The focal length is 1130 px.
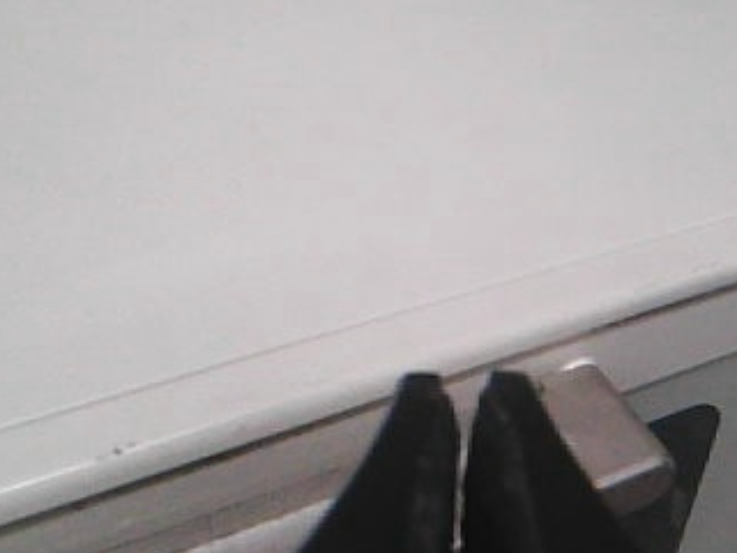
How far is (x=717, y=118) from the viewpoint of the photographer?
271 mm

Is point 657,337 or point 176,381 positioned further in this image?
point 657,337

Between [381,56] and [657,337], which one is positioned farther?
[381,56]

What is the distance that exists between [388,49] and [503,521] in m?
0.21

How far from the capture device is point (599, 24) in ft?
1.01

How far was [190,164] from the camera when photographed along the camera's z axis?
243 mm

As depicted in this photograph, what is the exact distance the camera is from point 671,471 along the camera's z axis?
206 millimetres

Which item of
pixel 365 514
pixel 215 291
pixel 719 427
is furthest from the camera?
pixel 719 427

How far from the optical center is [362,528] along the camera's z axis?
8.5 cm

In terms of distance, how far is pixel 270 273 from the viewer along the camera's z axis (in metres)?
0.22

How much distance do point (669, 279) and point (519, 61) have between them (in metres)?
0.09

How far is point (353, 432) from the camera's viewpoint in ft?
0.67

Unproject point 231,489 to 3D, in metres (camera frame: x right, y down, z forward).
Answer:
(-0.023, 0.035, 0.200)

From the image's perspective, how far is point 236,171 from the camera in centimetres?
24.2

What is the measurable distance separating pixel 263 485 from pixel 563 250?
0.242 feet

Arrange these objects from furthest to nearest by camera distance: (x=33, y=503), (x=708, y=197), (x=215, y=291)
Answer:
(x=708, y=197) → (x=215, y=291) → (x=33, y=503)

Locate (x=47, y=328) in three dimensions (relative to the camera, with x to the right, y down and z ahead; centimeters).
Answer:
(-5.5, 0.8, 20.4)

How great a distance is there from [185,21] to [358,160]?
0.07m

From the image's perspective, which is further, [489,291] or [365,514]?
[489,291]

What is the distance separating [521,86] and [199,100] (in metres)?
0.08

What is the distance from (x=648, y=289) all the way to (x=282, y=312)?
0.07 m

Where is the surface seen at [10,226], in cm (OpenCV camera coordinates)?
(-6.7, -1.0, 22.4)

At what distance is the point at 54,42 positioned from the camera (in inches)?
10.87
